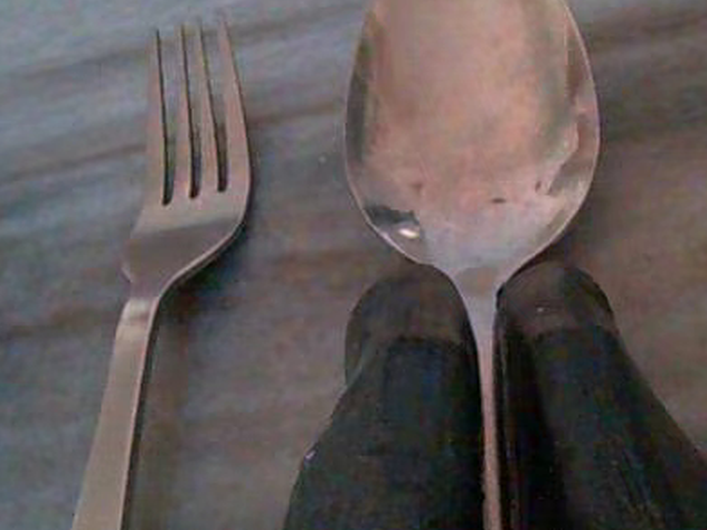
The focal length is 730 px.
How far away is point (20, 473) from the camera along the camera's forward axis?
0.355 ft

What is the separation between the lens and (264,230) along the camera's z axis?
12.2cm

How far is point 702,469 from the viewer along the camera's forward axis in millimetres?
72

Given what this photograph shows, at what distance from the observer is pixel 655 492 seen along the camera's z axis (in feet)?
0.203

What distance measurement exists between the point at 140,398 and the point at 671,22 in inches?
4.21

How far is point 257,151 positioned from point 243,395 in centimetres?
4.9

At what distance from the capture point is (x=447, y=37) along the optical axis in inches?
4.76

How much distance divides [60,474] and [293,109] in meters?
0.073

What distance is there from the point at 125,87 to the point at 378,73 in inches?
2.52

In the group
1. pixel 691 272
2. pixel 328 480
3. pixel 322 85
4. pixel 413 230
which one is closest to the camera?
pixel 328 480

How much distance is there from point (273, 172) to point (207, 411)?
0.044 metres

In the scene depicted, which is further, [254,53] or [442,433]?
[254,53]

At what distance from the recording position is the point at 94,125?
0.156 meters

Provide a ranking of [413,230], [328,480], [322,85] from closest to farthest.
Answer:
[328,480] < [413,230] < [322,85]

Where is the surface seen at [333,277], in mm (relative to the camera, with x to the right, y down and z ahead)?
(-3, 2, 112)

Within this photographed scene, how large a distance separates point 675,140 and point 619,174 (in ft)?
0.036

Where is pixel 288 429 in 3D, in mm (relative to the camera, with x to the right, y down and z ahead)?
(-8, 22, 99)

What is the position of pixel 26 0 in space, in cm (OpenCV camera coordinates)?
(-8.9, -7.2, 20.7)

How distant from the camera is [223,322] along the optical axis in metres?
0.114

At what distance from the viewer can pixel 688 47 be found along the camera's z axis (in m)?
0.119

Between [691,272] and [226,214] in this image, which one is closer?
[691,272]

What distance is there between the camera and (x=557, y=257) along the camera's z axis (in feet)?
0.340

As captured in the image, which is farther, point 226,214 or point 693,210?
point 226,214
